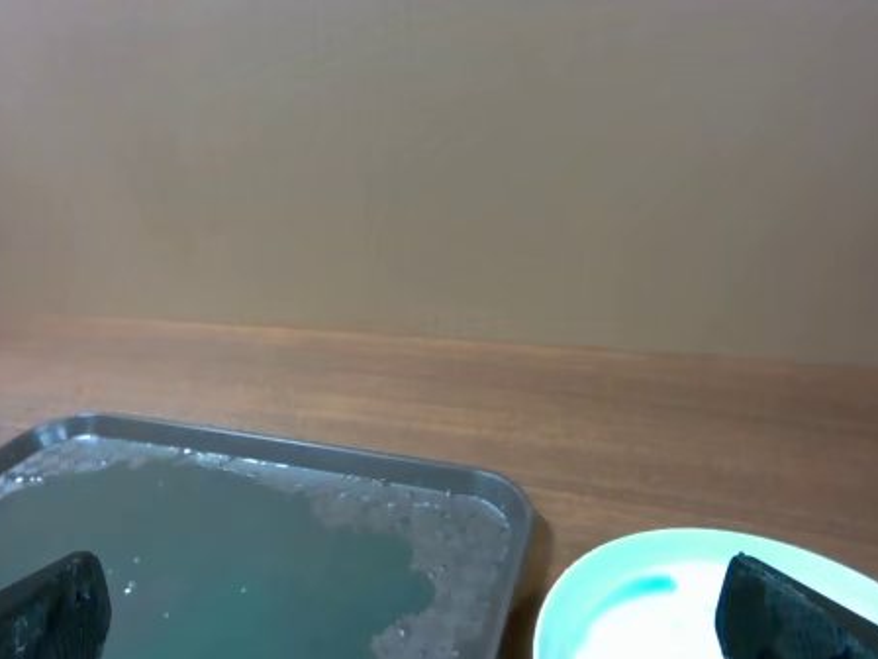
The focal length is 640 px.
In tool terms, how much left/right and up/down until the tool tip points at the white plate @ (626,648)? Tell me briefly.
It needs 4 in to the right and 7 in down.

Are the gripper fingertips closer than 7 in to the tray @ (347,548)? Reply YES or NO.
NO

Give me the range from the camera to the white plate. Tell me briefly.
It's 12 in away.

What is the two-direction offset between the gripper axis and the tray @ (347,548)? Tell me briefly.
You'd move 2 in to the left and 8 in down.

